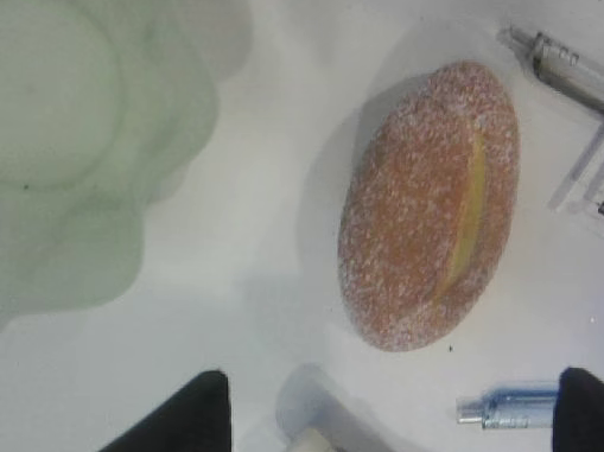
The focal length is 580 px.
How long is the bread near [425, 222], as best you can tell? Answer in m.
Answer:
~0.113 meters.
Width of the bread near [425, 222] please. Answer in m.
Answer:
~0.058 meters.
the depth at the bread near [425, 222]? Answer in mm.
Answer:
~200 millimeters.
